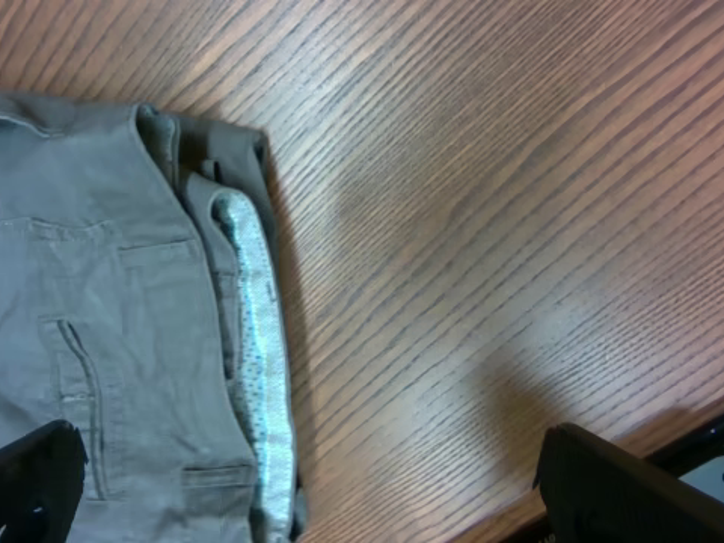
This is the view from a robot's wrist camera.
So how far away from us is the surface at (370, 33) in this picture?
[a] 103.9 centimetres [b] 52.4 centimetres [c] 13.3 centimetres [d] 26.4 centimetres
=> d
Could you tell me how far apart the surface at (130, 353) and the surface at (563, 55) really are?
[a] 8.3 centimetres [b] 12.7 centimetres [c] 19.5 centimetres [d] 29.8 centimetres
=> d
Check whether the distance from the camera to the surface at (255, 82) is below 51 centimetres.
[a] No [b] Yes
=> b
